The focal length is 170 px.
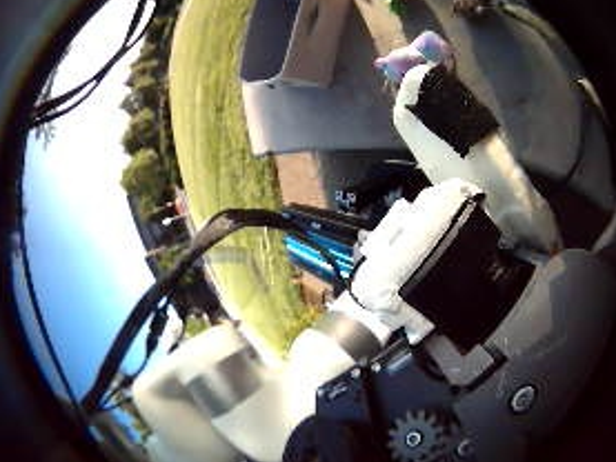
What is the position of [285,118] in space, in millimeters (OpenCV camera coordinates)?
(-85, -407, 545)

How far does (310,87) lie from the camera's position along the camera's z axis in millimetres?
418

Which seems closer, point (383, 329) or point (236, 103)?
point (383, 329)

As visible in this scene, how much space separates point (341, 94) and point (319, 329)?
52.7cm

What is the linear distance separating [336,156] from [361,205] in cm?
86.1

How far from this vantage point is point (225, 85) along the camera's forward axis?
1.682 m

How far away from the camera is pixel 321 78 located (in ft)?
1.131

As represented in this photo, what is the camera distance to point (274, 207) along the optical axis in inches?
73.71

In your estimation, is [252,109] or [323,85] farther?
[252,109]

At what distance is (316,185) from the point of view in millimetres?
1321

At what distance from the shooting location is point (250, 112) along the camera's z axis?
2.207 feet

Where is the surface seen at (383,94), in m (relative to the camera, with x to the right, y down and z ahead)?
(0.172, -0.318, 0.301)

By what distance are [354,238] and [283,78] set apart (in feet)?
1.282

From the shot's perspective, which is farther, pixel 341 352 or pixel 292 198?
pixel 292 198

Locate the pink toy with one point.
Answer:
(419, 54)

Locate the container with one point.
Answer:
(296, 32)

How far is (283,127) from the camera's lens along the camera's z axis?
0.572 m

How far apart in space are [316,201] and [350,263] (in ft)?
3.609

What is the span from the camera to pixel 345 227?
315mm
